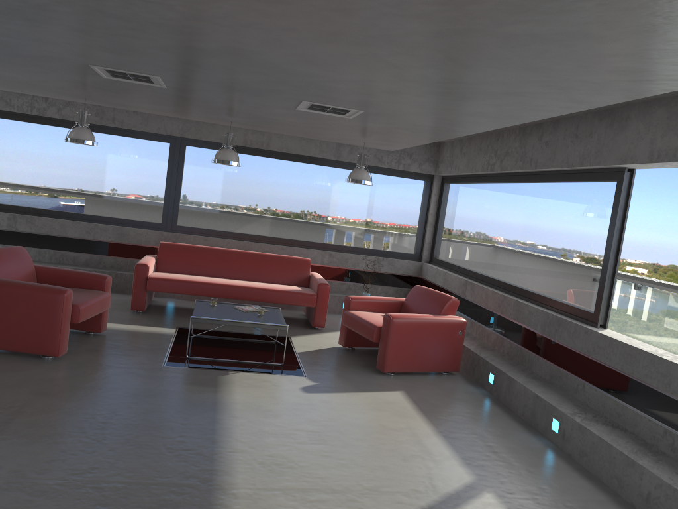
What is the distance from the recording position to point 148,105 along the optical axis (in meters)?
7.14

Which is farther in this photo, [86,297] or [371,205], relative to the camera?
[371,205]

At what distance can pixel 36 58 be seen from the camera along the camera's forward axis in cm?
489

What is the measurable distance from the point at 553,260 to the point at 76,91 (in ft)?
18.7

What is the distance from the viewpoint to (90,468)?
357 cm

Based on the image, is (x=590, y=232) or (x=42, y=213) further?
(x=42, y=213)

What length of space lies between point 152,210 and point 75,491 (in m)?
6.45

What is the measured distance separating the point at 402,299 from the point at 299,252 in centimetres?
260

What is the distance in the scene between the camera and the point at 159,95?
6075 mm

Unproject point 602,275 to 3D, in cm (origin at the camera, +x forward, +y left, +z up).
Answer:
(549, -247, -20)

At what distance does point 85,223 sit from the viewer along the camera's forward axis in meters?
8.96

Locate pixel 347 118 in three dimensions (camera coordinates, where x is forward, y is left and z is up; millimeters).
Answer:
(5945, -91, 1371)

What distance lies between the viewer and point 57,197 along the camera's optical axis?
898cm

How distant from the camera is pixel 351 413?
5.12 m

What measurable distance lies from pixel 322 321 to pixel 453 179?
128 inches

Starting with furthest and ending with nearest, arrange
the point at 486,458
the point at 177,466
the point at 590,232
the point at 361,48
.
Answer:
the point at 590,232
the point at 486,458
the point at 177,466
the point at 361,48

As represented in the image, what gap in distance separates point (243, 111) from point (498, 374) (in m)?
3.93

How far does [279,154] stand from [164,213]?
2.04 metres

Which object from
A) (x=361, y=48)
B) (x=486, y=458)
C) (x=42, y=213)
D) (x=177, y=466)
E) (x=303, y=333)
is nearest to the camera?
(x=361, y=48)

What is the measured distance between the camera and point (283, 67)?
3.94 metres

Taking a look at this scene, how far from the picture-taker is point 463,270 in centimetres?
862

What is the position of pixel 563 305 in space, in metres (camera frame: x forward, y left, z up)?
(6.06, -2.31, -0.52)

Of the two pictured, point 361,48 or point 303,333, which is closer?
point 361,48
